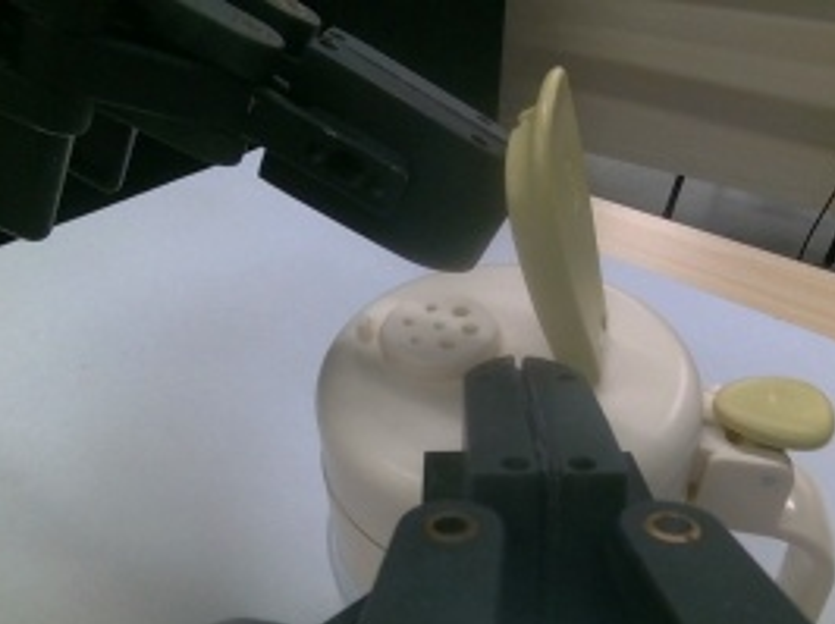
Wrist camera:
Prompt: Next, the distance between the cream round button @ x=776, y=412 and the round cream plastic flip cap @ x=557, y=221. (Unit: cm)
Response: 5.7

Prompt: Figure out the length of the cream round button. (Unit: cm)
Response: 2.1

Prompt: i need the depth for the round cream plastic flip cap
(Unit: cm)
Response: 11.0

